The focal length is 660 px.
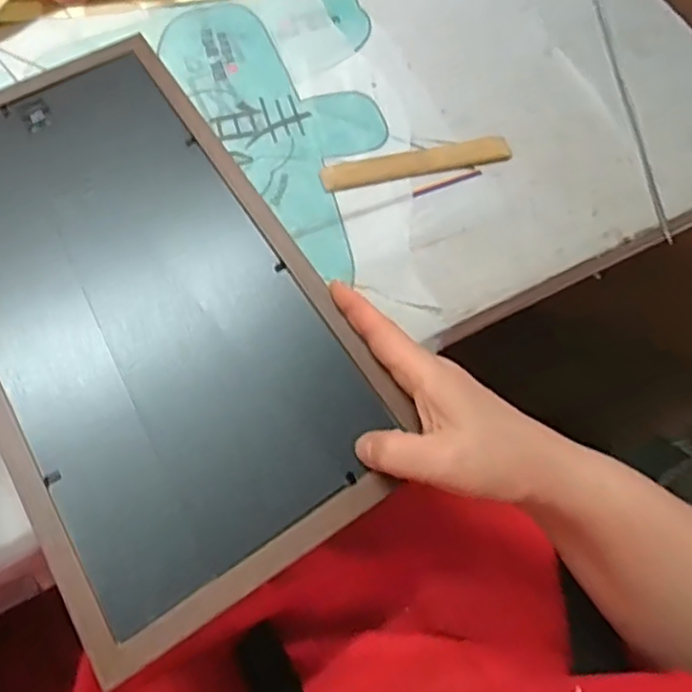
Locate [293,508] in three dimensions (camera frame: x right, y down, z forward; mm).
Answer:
(-30, 81, 358)

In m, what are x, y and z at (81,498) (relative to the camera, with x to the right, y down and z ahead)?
(-0.136, 0.077, 0.334)

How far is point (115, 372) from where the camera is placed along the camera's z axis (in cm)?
35.7

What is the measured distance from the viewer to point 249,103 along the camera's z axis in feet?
1.587

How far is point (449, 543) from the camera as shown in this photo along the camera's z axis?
476 mm

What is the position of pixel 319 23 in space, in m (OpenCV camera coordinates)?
(-0.021, -0.273, 0.525)

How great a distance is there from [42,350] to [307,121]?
0.260 metres

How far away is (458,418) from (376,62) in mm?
312

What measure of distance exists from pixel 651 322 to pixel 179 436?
696 mm

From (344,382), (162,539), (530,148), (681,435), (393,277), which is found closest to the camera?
(162,539)

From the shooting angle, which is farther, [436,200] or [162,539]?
[436,200]

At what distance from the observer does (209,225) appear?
1.305 ft

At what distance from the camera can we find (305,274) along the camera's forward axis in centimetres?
39.4

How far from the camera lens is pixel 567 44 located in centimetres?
55.7

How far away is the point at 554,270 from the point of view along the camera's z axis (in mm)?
480

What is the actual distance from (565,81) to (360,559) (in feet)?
1.318

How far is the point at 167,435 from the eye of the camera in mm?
355

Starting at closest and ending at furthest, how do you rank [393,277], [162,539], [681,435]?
[162,539]
[393,277]
[681,435]

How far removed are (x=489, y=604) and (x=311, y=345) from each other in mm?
208

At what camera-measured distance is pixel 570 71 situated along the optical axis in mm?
548

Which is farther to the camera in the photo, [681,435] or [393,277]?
[681,435]

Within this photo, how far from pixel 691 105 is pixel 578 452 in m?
0.342

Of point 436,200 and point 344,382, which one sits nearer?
point 344,382
